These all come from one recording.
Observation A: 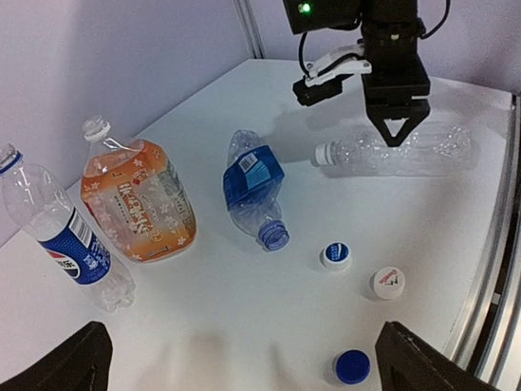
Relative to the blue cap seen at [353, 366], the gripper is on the left.
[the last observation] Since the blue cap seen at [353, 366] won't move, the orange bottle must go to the right in the image to meet it.
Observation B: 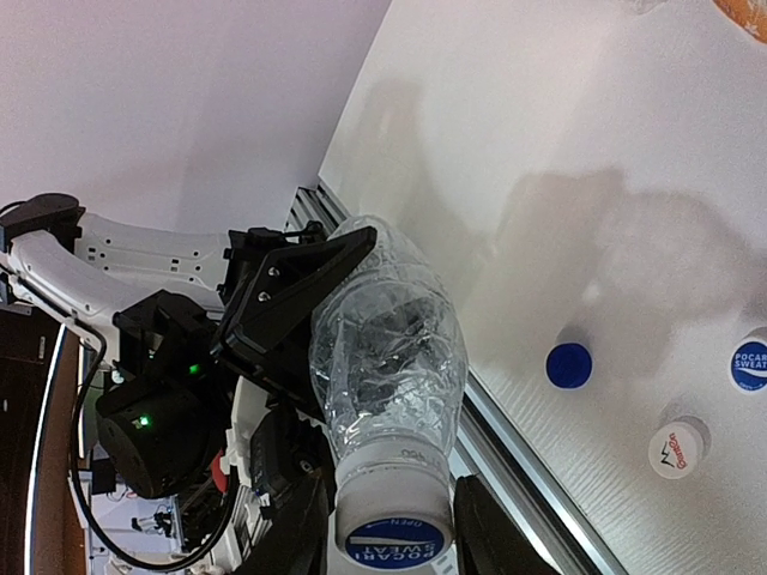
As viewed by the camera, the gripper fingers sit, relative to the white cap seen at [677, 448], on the left.
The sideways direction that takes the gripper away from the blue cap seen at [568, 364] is left.
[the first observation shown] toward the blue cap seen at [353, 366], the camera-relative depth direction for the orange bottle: closer
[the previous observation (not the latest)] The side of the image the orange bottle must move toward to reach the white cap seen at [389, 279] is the right.
